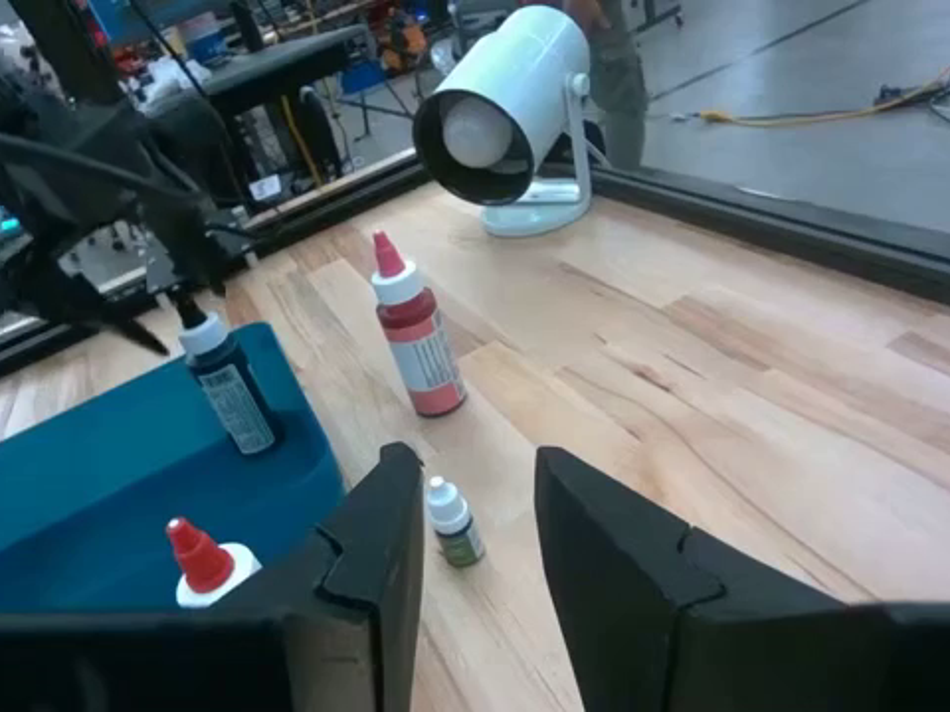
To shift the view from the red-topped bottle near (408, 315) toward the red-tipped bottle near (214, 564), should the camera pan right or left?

Left.

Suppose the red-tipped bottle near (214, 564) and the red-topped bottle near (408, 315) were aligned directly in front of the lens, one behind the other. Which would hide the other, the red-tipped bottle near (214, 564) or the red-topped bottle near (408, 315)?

The red-tipped bottle.

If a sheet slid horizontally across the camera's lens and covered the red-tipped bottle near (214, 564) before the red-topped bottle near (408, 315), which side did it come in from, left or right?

Left.

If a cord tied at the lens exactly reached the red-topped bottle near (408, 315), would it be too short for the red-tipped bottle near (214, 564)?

No.

